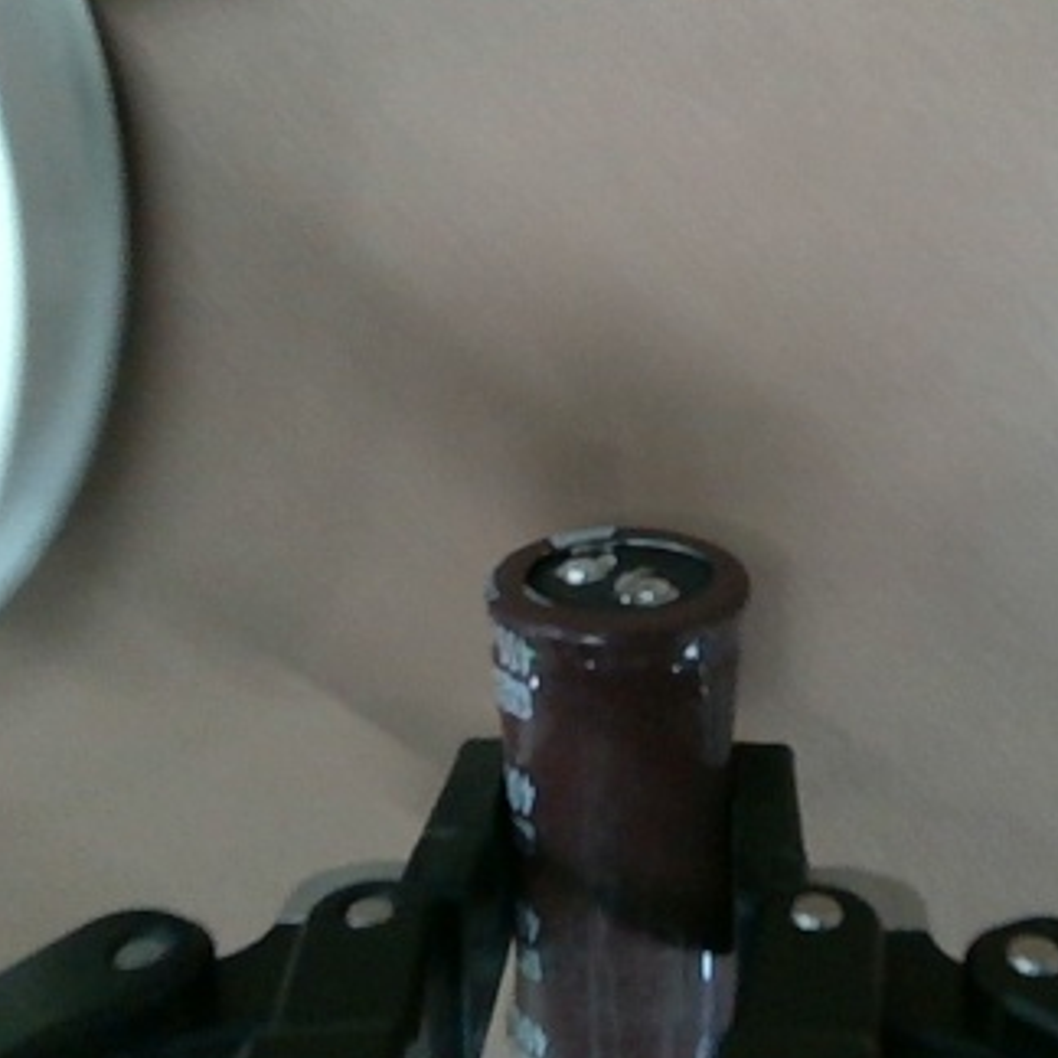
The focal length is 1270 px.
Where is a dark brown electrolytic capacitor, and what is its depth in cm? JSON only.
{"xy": [618, 697], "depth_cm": 12.9}
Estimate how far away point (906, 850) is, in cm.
17.8
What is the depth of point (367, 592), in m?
0.171
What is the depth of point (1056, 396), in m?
0.162
